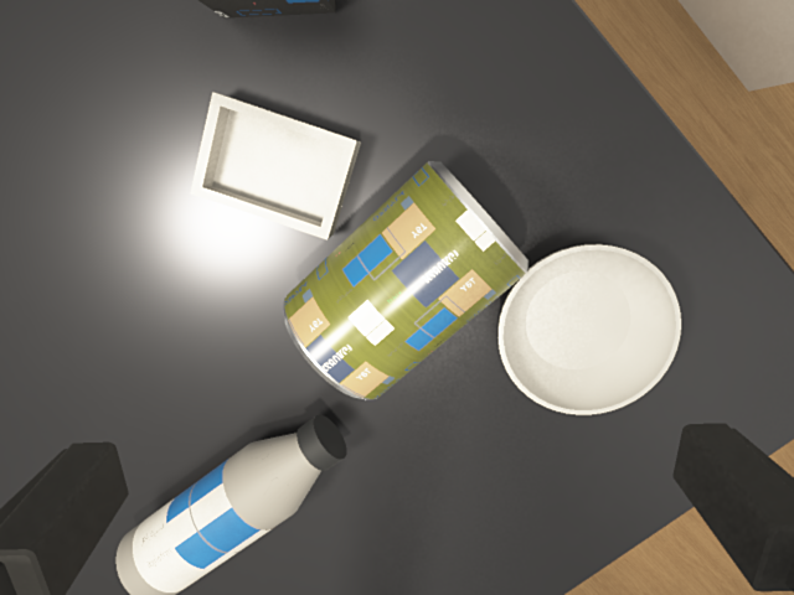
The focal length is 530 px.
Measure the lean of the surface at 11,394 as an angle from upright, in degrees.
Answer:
90
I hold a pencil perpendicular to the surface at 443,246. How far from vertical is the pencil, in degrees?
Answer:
9
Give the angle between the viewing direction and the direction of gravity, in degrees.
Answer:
15
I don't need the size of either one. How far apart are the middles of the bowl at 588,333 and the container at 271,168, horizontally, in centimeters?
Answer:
19
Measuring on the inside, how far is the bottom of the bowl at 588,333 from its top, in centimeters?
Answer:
2
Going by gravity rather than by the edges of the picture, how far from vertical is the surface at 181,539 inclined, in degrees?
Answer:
70
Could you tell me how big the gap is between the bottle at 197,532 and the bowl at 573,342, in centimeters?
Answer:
11
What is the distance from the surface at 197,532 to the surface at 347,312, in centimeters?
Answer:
17
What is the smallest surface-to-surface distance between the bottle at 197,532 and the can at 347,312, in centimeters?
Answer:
4
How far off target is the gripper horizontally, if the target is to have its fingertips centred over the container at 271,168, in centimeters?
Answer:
9
